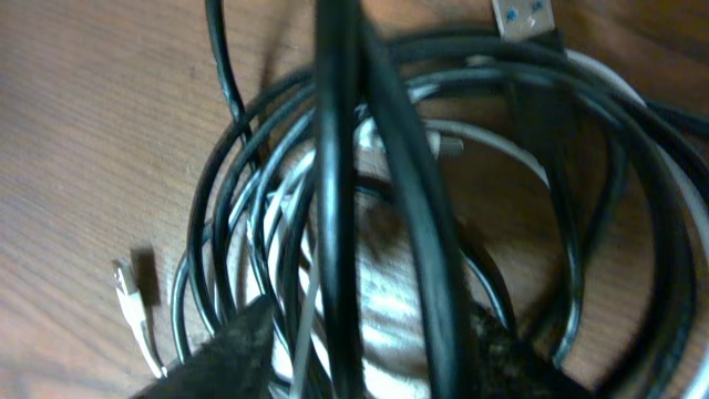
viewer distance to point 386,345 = 13.3 centimeters.
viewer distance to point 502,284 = 11.4 centimeters.
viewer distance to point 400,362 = 13.3 centimeters.
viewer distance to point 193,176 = 14.4 centimeters.
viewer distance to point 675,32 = 9.7 centimeters.
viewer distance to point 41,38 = 15.4 centimeters.
